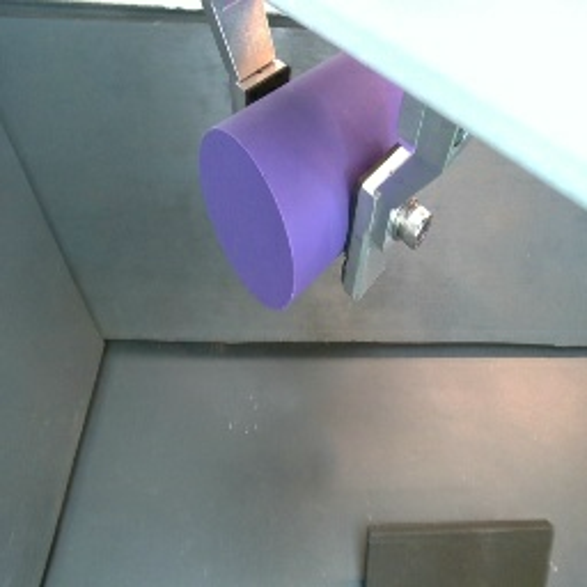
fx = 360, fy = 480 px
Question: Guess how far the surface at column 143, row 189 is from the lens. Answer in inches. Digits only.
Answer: 11.6

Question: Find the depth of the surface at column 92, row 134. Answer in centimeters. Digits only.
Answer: 28.8

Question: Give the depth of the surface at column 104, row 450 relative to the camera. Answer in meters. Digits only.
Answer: 0.269

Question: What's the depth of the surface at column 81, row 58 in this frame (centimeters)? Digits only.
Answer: 28.3

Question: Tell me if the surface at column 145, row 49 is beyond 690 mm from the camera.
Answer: no

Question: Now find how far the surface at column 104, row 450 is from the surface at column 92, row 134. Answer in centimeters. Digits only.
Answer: 18.8

